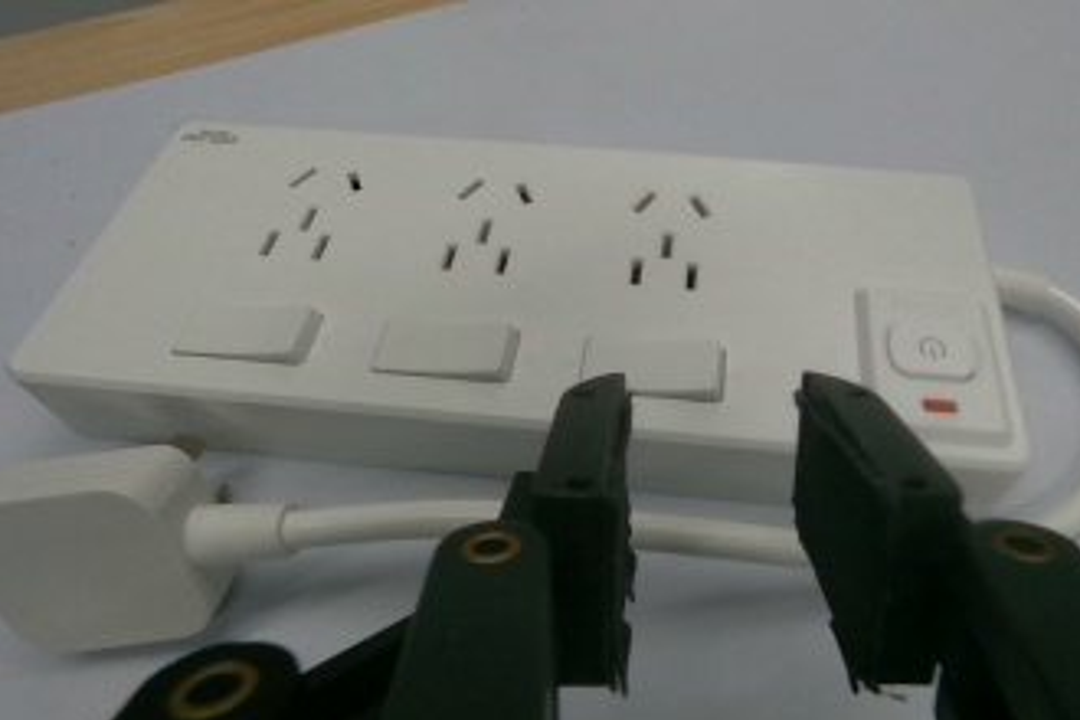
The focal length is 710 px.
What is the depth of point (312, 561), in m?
0.152
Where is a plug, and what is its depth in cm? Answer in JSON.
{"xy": [67, 538], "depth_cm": 12.2}
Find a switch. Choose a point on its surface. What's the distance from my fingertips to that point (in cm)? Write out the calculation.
Where the fingertips would meet: pixel (699, 440), depth ≈ 11.4 cm
Switch: pixel (263, 335), depth ≈ 15.1 cm
Ahead = object depth − fingertip depth = 15.1 − 11.4 = 3.7 cm
Right of the fingertips ≈ -9.0 cm
Down from the fingertips ≈ -2.0 cm
Distance = √(ahead² + right² + down²) = √(3.7² + (-9.0)² + (-2.0)²) = 9.9 cm
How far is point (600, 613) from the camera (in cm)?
7.8
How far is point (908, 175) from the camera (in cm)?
18.3
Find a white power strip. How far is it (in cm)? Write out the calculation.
Position in the image: (345, 296)
Edges: (73, 278), (1006, 350)
Size in the image = √((1006 − 73)² + (350 − 278)²) = 936 px
True size ≈ 21.1 cm
Depth = focal length × true size ÷ size in the image = 710 × 21.1 ÷ 936 = 16.0 cm
